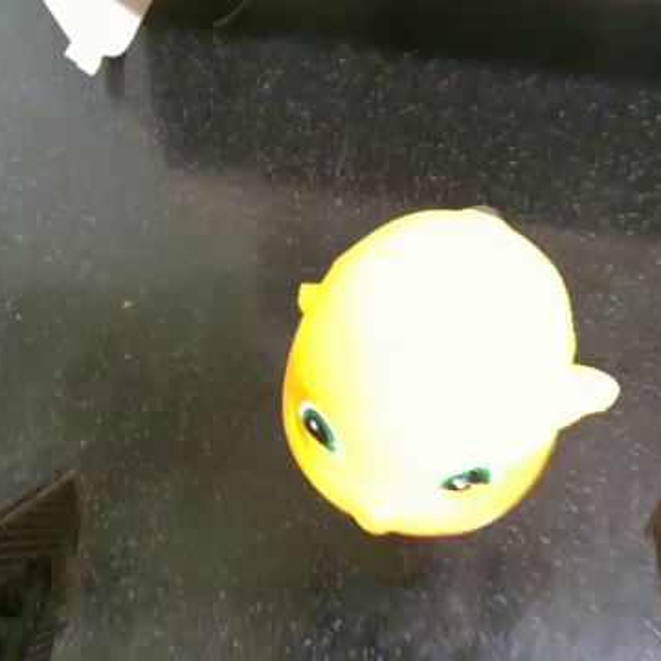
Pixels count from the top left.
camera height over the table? 23.8 cm
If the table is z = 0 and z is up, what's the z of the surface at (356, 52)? 0.0 cm
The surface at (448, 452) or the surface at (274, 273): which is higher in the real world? the surface at (448, 452)
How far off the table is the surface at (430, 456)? 12.9 cm
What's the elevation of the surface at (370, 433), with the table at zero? 13.0 cm
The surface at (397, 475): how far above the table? 12.7 cm
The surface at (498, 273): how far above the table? 13.5 cm
